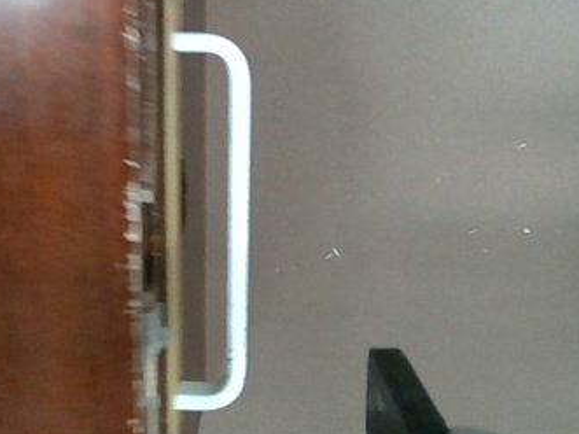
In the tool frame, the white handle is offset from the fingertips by 0.3 cm right, 7.4 cm down and 14.2 cm forward.
